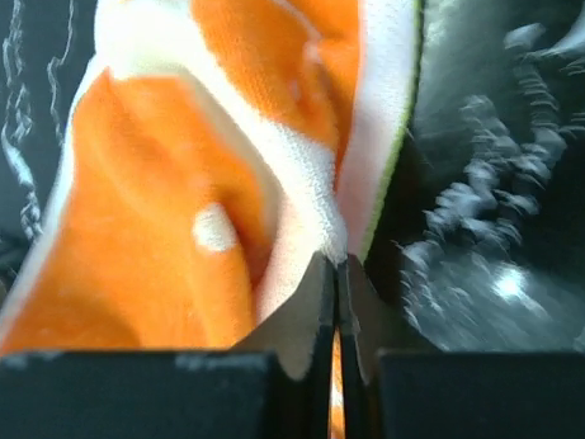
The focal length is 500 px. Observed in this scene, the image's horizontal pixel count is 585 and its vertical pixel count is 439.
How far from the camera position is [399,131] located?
0.459 ft

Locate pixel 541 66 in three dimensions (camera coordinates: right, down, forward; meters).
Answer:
(0.060, -0.037, 0.114)

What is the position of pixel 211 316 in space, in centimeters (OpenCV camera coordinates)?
(-2.6, 3.2, 16.8)

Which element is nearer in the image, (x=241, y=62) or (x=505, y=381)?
(x=505, y=381)

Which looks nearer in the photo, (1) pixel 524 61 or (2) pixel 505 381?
(2) pixel 505 381

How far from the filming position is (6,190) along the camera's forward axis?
305 mm

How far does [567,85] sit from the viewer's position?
112mm

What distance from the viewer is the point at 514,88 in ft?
0.391

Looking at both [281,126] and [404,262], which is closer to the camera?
[281,126]

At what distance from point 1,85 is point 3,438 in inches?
10.84

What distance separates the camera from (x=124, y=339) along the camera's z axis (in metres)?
0.243

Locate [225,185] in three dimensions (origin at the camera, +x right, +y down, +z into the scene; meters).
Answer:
(-0.021, -0.011, 0.161)

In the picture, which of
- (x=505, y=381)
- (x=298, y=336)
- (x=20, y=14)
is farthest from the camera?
(x=20, y=14)

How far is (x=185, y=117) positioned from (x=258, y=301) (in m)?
0.064

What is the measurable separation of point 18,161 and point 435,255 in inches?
9.34

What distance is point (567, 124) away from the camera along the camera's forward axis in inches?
4.54

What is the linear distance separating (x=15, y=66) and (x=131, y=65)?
0.117 meters

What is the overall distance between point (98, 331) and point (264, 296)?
117mm

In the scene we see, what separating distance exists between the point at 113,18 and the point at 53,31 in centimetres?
6.7

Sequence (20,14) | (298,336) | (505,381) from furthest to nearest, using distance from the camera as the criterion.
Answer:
(20,14)
(298,336)
(505,381)

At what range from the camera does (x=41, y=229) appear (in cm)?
29.7

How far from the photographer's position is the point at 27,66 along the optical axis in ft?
0.796

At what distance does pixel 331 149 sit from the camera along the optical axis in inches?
5.38
